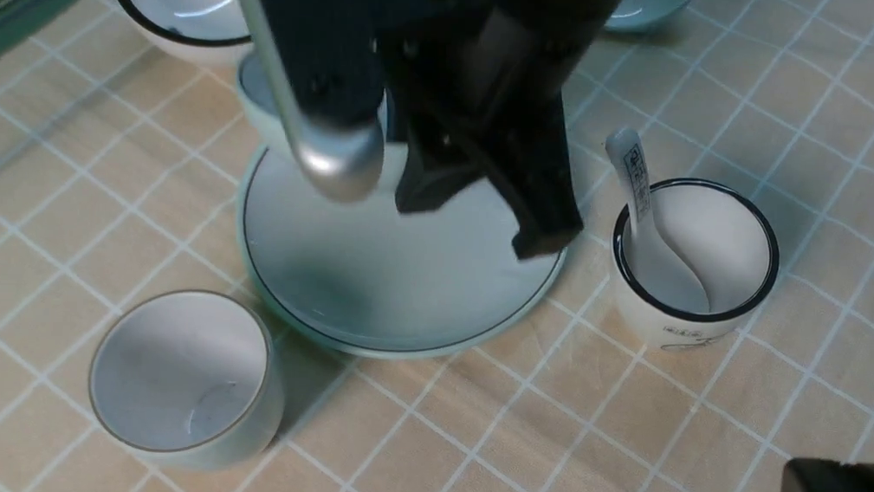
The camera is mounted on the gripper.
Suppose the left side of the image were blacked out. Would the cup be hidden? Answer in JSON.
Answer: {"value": "no"}
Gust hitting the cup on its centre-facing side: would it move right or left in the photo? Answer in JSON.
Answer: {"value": "right"}
